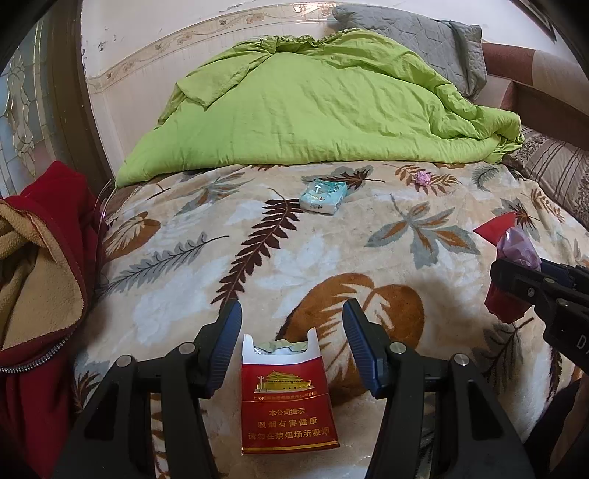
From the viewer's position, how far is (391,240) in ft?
0.825

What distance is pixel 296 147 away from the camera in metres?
0.462

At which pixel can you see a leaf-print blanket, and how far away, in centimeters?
[331, 251], 25.1 centimeters

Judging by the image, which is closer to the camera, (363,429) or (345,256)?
(363,429)

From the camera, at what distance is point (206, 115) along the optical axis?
47.2 cm

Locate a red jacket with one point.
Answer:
[41, 265]

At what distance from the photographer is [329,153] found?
459mm

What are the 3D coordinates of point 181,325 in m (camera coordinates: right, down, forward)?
(-0.103, 0.074, 0.182)

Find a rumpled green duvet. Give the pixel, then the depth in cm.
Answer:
(313, 107), 48.4 cm

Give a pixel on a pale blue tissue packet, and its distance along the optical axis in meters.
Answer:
[323, 195], 0.308 meters

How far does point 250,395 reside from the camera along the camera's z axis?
4.51 inches

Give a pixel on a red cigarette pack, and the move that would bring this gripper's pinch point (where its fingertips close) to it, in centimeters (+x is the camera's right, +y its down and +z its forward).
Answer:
[289,402], offset (-0.2, 5.8, -2.0)

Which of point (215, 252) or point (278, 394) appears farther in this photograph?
point (215, 252)

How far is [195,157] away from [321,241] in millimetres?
393

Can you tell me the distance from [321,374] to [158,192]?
0.510 metres

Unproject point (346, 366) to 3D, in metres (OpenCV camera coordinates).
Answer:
(0.039, 0.087, 0.143)

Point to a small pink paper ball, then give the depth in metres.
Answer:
(422, 178), 0.349 metres

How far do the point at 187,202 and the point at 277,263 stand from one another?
0.815ft

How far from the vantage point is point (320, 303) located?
19.5 cm

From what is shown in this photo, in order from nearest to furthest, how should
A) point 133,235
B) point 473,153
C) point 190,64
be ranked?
point 133,235, point 473,153, point 190,64

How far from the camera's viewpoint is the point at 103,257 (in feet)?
0.936

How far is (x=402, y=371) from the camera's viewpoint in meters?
0.061

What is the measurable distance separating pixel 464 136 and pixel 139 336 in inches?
32.00
